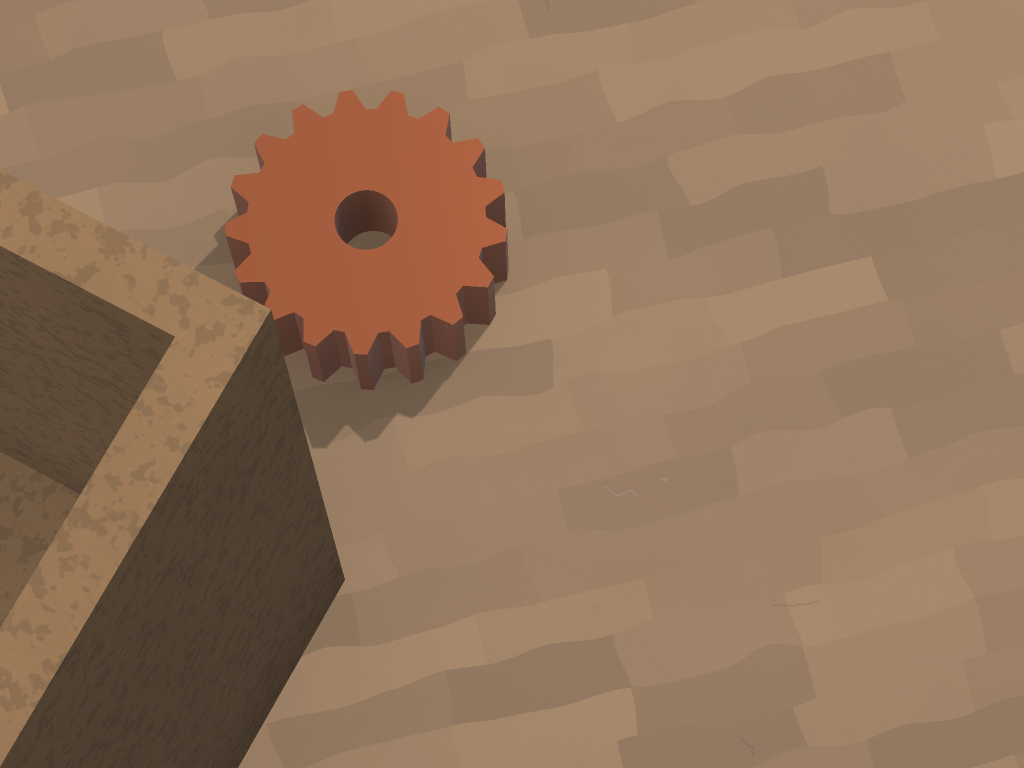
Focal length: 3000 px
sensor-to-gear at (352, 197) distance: 604 mm.
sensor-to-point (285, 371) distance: 468 mm.
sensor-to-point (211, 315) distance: 441 mm.
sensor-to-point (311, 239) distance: 599 mm.
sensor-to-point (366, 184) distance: 603 mm.
